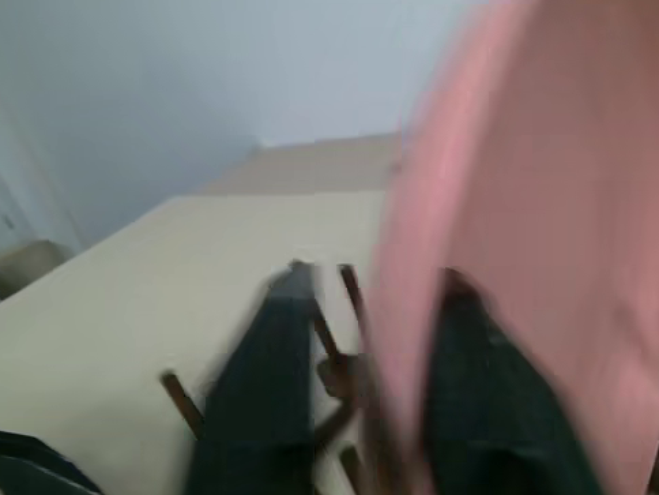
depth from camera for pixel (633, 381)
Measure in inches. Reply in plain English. Pixel (633, 381) appears at a camera distance of 7.7 inches.
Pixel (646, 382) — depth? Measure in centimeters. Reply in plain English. In this image, the depth of pixel (646, 382) is roughly 19.9 centimeters.
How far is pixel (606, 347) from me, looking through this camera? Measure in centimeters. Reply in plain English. From the lens, pixel (606, 347) is about 18.9 centimeters away.
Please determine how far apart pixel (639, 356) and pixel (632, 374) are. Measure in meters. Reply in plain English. A string stretched from pixel (639, 356) to pixel (632, 374) would measure 0.007 meters.
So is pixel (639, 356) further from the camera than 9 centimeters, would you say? yes
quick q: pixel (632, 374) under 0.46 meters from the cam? yes
